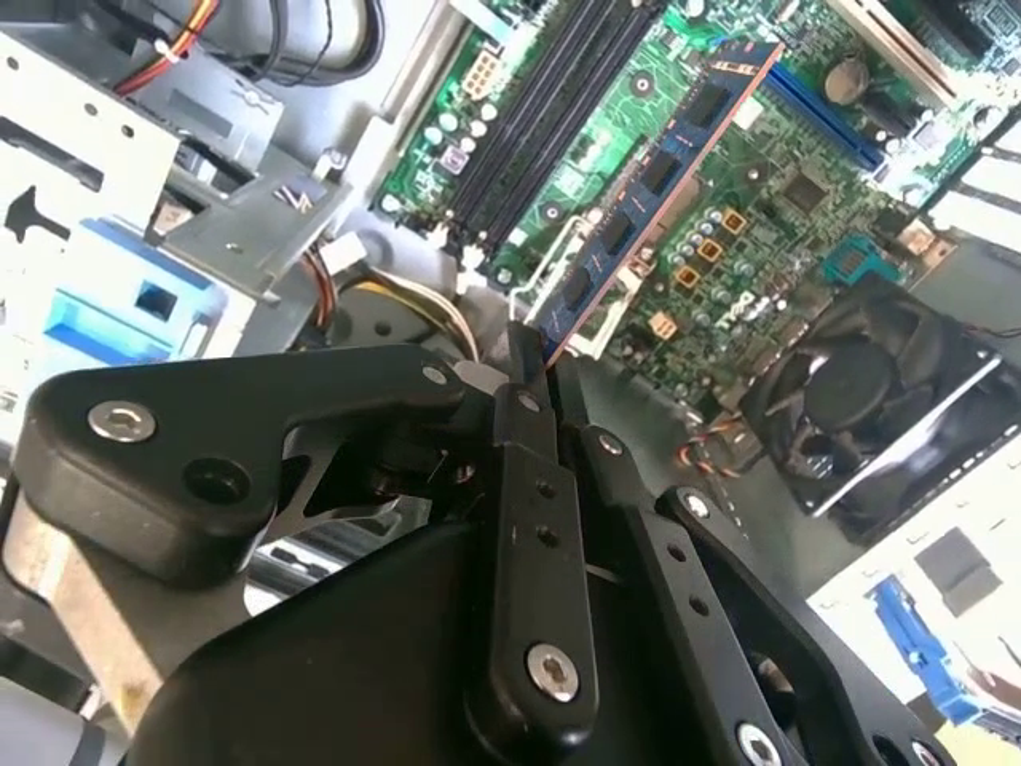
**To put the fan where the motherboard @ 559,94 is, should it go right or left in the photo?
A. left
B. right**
A

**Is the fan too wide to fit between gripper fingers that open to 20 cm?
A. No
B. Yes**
A

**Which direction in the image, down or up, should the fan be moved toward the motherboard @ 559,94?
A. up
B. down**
A

